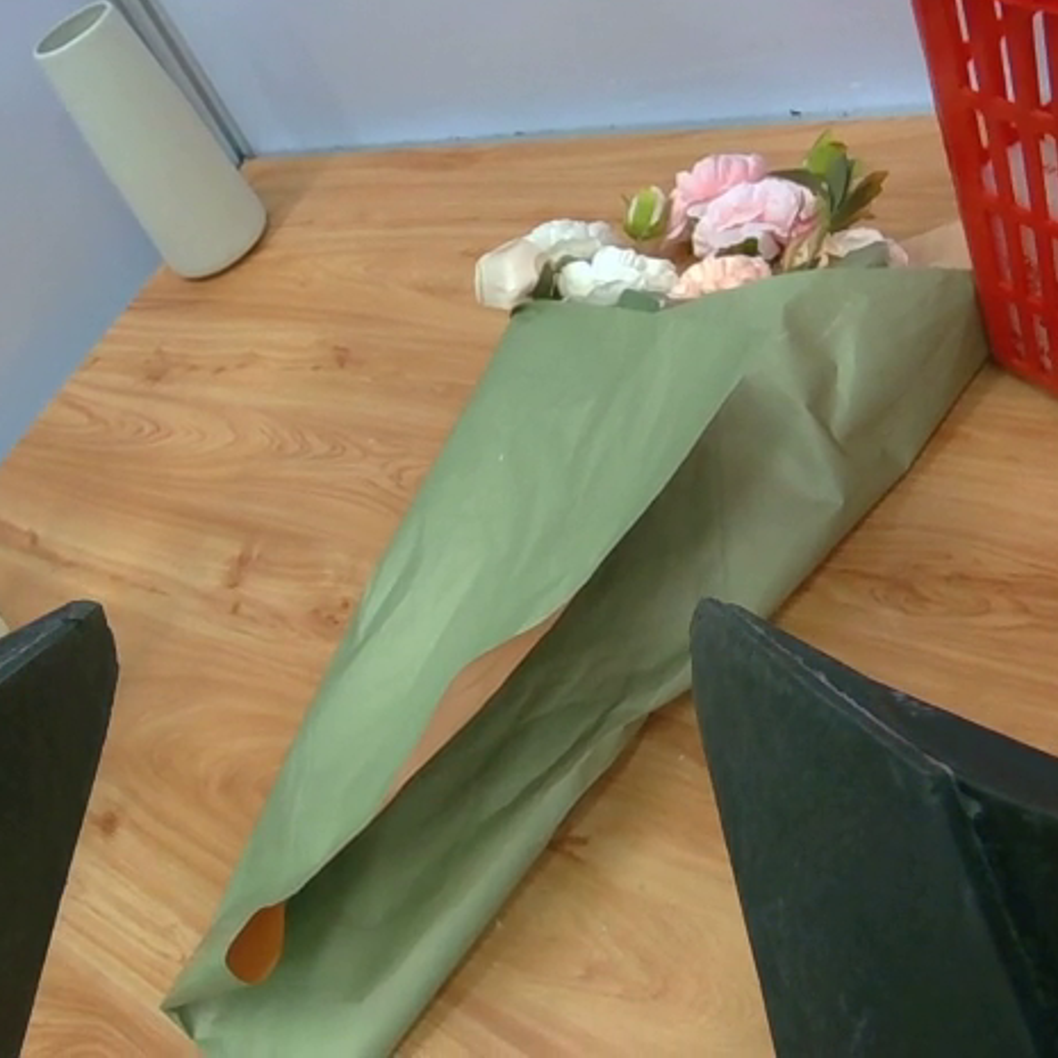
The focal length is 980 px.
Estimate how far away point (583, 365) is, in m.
0.443
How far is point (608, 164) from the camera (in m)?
0.713
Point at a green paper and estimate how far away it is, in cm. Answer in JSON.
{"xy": [683, 442], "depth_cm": 34.9}
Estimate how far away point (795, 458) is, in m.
0.429
